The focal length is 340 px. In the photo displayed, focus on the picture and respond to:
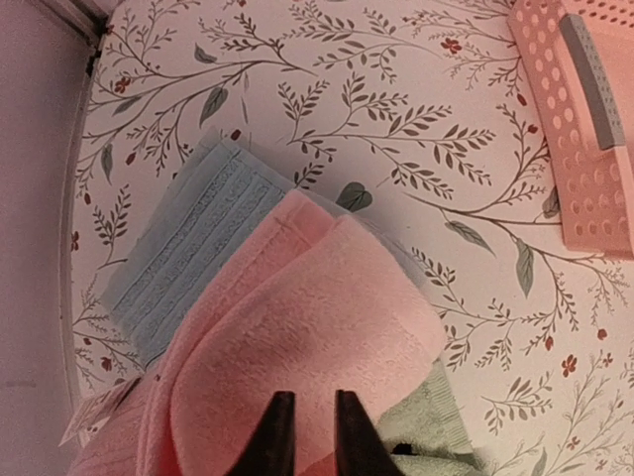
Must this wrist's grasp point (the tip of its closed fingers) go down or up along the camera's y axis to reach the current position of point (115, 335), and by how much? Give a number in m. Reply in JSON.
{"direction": "down", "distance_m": 0.026}

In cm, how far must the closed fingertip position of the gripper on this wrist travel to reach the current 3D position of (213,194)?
15.3

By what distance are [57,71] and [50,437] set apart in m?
0.362

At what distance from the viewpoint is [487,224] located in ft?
0.664

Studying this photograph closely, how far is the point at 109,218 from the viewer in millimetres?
223

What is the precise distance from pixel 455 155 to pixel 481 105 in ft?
0.149

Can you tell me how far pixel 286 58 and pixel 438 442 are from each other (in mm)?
291

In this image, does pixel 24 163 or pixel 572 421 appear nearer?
pixel 572 421

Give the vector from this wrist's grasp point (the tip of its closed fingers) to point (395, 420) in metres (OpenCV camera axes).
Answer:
(0.053, 0.070, 0.098)

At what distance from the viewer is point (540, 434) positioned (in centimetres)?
19.0

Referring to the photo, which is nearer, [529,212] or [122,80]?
[529,212]

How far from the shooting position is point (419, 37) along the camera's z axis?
0.694ft

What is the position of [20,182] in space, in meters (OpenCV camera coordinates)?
(-0.258, -0.044, 0.217)

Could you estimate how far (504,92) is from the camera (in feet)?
0.673

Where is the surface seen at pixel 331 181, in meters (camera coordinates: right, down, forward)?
(0.011, -0.032, 0.211)

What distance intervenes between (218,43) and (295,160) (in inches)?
4.56

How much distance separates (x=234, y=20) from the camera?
0.223 metres

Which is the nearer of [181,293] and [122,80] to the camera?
[181,293]

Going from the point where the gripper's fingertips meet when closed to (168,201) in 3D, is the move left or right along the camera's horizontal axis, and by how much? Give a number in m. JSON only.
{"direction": "left", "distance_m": 0.099}

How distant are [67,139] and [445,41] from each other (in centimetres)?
35.2

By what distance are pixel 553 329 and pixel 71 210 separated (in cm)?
38.1

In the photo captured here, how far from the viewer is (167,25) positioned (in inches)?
8.99

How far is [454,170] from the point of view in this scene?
8.10 inches

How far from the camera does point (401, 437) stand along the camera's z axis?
0.188 meters

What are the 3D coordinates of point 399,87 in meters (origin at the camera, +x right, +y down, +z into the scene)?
(0.058, -0.099, 0.211)
